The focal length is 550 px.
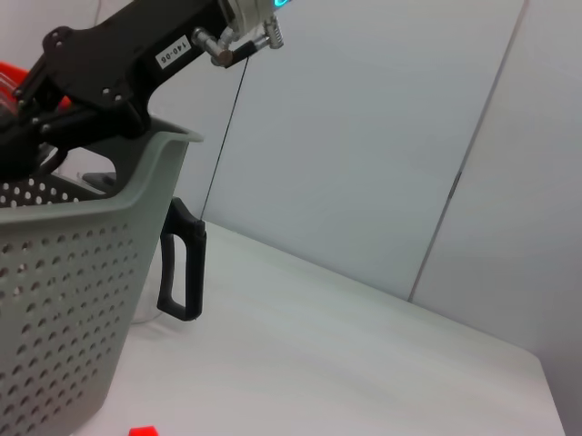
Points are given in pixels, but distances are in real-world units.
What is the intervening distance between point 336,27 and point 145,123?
2.115ft

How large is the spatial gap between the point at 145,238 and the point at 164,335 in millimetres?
205

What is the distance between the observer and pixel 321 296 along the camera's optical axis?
76.9 cm

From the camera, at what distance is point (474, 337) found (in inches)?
32.07

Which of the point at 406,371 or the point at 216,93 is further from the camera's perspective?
the point at 216,93

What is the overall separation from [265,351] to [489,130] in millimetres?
512

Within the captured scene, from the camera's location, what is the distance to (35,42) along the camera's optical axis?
531 millimetres

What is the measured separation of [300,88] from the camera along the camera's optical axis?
0.93 m

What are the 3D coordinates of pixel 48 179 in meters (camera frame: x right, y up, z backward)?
(-0.173, 0.031, -0.407)

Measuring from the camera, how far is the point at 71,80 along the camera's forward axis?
12.29 inches

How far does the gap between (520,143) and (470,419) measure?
448mm

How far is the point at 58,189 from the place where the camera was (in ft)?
1.33

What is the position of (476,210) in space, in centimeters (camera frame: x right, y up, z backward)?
(29.2, 1.7, -85.1)

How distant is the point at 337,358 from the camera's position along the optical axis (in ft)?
1.91

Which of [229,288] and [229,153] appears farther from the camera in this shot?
[229,153]

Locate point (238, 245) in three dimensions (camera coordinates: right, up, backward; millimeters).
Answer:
(-75, -39, -884)

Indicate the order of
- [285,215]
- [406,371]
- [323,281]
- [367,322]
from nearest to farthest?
[406,371] < [367,322] < [323,281] < [285,215]

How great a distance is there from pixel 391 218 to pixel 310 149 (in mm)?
178

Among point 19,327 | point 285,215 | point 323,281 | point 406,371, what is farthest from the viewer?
point 285,215

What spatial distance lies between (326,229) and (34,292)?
2.335ft

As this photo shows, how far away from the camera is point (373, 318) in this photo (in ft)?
2.45

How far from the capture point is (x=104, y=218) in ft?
0.89
